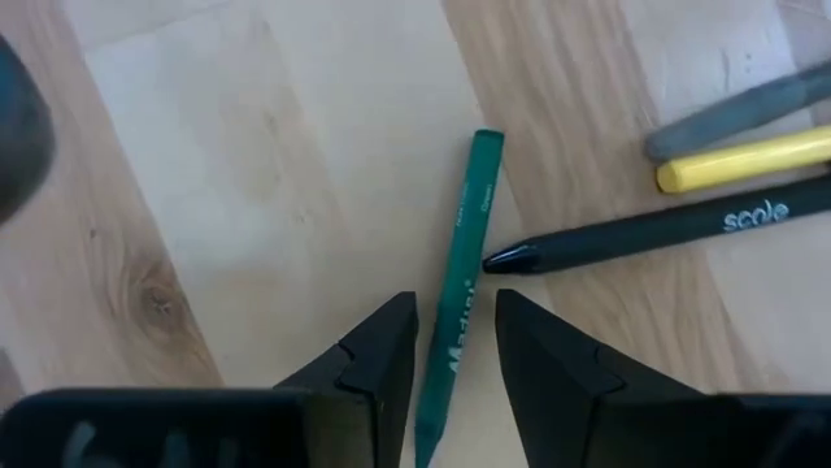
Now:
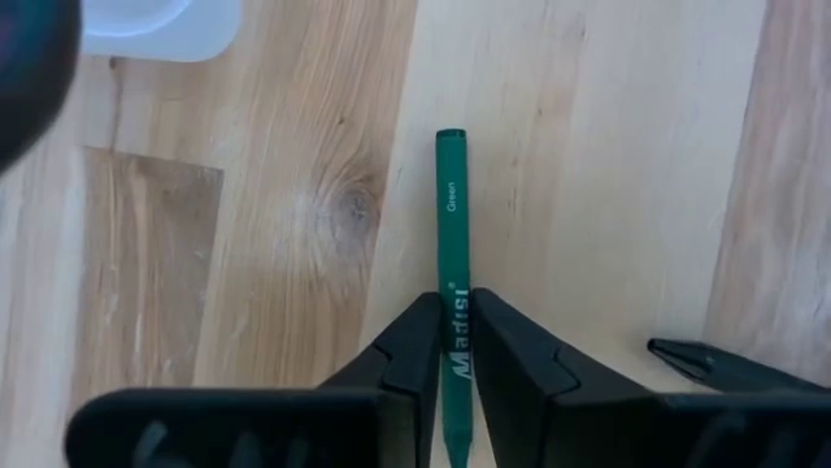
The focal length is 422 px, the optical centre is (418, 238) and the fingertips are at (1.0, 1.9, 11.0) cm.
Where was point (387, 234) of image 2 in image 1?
[201, 312]
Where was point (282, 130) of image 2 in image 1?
[37, 274]
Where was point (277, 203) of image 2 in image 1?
[75, 338]
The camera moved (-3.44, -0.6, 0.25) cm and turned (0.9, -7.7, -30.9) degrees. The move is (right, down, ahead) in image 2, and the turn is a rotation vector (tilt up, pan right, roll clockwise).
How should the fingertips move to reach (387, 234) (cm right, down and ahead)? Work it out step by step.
Same point in image 1: (201, 312)
Lens distortion: small
Corrected for the turn = (201, 312) rotated by (-0.9, 7.7, 30.9) degrees = (258, 213)
Parallax in x = 258 - 387 = -129 px
Pixels from centre = 258 - 418 = -160 px
Depth = (focal length * move right - pixels from centre * move ahead) / parallax = (422 * (-3.44) - (-160) * 0.25) / (-129) = (-1451.68 - (-40)) / (-129) = -1411.68 / (-129) = 10.9 cm
Right of the camera = (x - centre x) * depth / focal length = (387 - 418) * 10.9 / 422 = -0.8 cm
Down from the camera = (y - centre y) * depth / focal length = (234 - 238) * 10.9 / 422 = -0.1 cm
Offset = (right, down, depth) - fingertips = (-0.8, -0.1, 10.9) - (1.0, 1.9, 11.0) = (-1.8, -2.0, -0.1) cm
Between the fingers? no
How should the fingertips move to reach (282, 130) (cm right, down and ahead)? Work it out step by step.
Same point in image 1: (37, 274)
Lens distortion: small
Corrected for the turn = (37, 274) rotated by (-0.9, 7.7, 30.9) degrees = (157, 110)
Parallax in x = 157 - 282 = -125 px
Pixels from centre = 157 - 418 = -261 px
Depth = (focal length * move right - pixels from centre * move ahead) / parallax = (422 * (-3.44) - (-261) * 0.25) / (-125) = (-1451.68 - (-65.25)) / (-125) = -1386.43 / (-125) = 11.1 cm
Right of the camera = (x - centre x) * depth / focal length = (282 - 418) * 11.1 / 422 = -3.6 cm
Down from the camera = (y - centre y) * depth / focal length = (130 - 238) * 11.1 / 422 = -2.8 cm
Offset = (right, down, depth) - fingertips = (-3.6, -2.8, 11.1) - (1.0, 1.9, 11.0) = (-4.6, -4.7, 0.1) cm
Between the fingers? no
